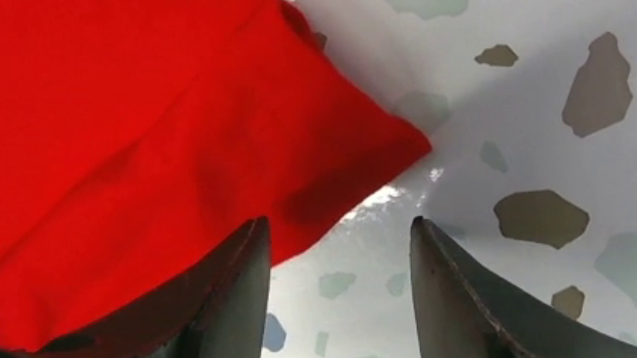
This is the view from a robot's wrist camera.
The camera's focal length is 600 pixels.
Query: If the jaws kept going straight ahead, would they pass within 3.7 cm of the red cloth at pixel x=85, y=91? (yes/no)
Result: No
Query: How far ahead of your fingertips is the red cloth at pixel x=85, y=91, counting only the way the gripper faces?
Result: 4.5 cm
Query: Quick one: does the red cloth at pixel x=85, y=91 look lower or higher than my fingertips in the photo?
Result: Higher
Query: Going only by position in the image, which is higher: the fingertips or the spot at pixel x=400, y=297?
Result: The fingertips
